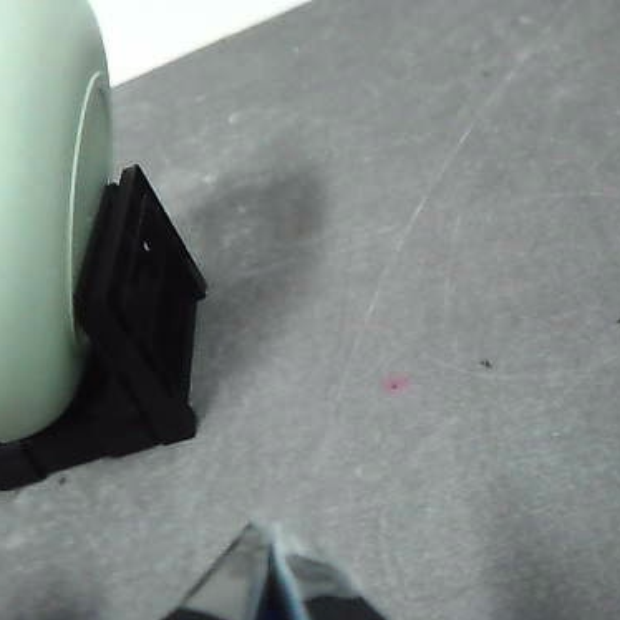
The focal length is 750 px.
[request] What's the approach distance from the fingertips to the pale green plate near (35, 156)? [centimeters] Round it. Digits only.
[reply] 13
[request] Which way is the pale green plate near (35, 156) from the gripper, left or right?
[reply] left
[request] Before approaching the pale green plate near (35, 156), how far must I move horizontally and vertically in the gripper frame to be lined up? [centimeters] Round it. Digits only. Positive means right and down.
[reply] -7, -6
